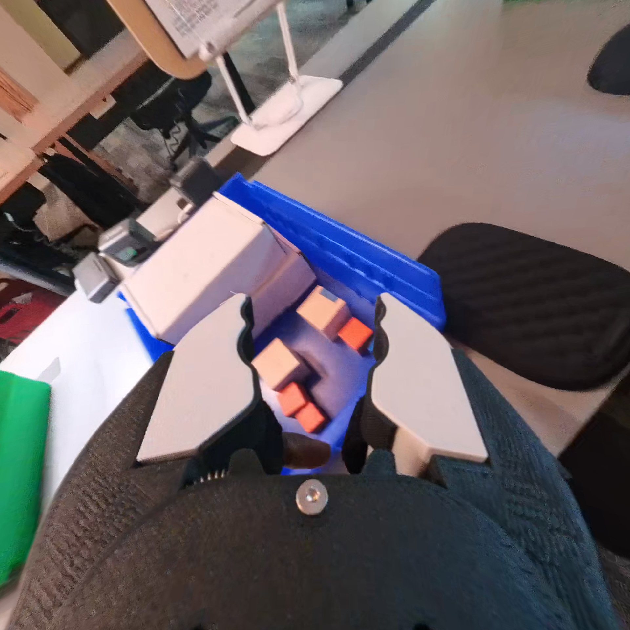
[request] What's the camera's distance to the black chair headrest at 532,306 (inches)? Use a full sentence.
[reply] The distance from the camera to the black chair headrest at 532,306 is 9 in.
[request] Depth reading at point 478,93 (inches)? Use a full sentence.
[reply] The estimated depth of point 478,93 from the camera is 15 in.
[request] What distance is the closed white mailer box at 208,265 from the camera at (inches)? Use a full sentence.
[reply] The closed white mailer box at 208,265 sits 11 in from the camera.
[request] Judge whether the blue bin at 344,238 lies more than 15 in away from the camera. Write 1 for yes and 0 for no.
[reply] 0
[request] Give the depth of point 76,198 relative to the camera. Report lengths in inches. Use a full sentence.
[reply] Point 76,198 sits 63 in from the camera.
[request] Estimate depth: point 298,115. Report lengths in inches. Use a full sentence.
[reply] Relative to the camera, point 298,115 sits at a depth of 21 in.
[request] From this vantage point, how far off is point 22,65 (inches)? Use a full sentence.
[reply] In this image, the depth of point 22,65 is roughly 143 in.
[request] Out of point 96,61 and point 596,576, which one is the farther away? Use a full sentence.
[reply] Between point 96,61 and point 596,576, the one lying at greater depth is point 96,61.
